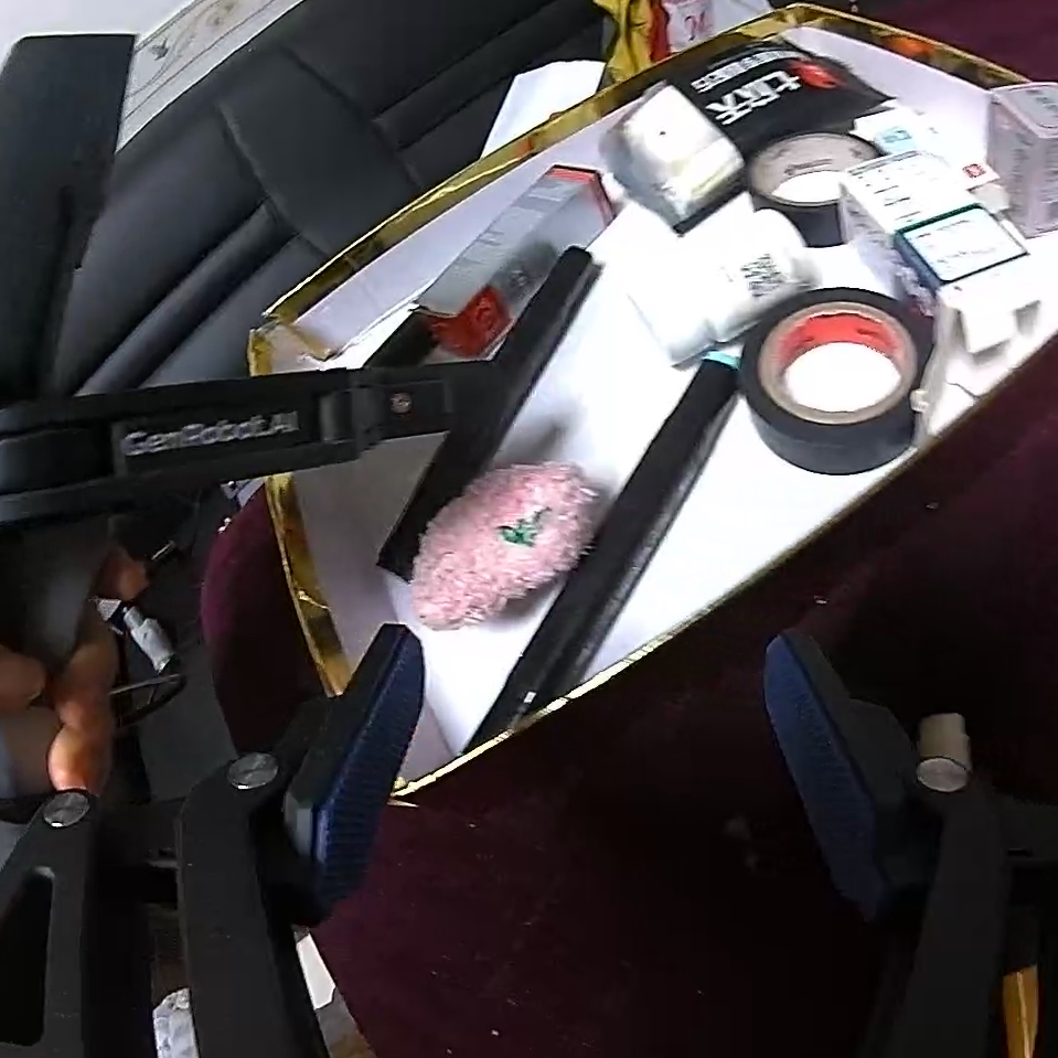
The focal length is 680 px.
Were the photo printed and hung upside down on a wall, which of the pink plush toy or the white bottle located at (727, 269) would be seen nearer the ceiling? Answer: The pink plush toy
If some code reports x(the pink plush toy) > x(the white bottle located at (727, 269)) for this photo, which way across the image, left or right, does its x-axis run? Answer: Left
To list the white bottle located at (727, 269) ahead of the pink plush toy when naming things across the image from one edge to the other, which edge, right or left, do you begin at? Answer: Right
